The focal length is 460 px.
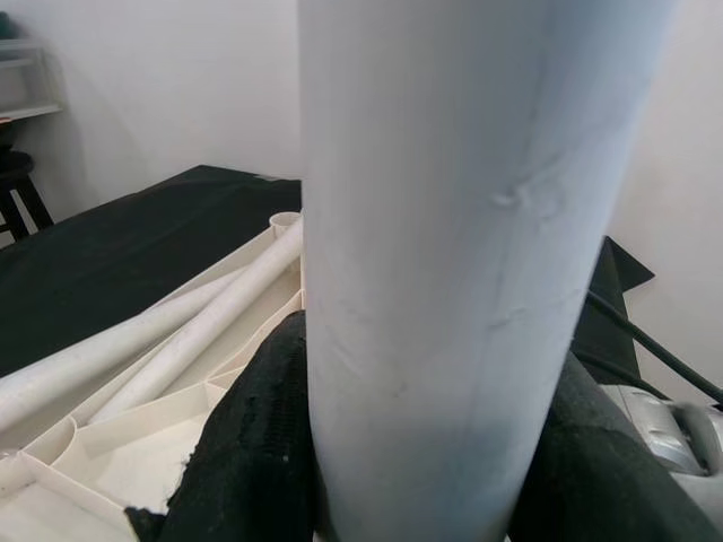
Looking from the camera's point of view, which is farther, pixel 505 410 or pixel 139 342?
pixel 139 342

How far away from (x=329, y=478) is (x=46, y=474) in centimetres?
33.1

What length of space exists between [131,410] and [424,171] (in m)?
0.360

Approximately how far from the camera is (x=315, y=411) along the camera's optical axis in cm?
6.1

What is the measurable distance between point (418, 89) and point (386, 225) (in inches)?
0.57

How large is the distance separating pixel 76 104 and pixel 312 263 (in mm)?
1138

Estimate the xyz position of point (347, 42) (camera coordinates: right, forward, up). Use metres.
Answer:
(-0.002, 0.046, 0.023)

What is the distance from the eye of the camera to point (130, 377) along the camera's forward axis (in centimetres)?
38.2

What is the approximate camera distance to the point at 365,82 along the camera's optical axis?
0.047 metres

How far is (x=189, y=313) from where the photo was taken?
47.9 centimetres

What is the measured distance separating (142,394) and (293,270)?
0.226 m

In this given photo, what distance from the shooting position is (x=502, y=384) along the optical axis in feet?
0.178

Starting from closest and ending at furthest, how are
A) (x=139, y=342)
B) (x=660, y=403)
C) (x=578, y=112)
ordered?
(x=578, y=112)
(x=660, y=403)
(x=139, y=342)

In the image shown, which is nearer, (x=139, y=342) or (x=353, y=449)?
(x=353, y=449)

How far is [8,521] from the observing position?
0.951 ft

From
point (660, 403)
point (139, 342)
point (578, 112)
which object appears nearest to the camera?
point (578, 112)

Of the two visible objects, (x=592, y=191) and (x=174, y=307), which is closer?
(x=592, y=191)

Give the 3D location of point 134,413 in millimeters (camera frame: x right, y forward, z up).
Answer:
(-171, 336, -107)

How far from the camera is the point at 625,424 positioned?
0.205ft

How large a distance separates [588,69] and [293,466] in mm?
56

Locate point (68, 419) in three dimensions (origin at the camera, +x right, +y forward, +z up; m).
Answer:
(-0.218, 0.330, -0.110)

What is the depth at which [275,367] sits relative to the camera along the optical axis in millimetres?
70

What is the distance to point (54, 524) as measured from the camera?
0.934 ft
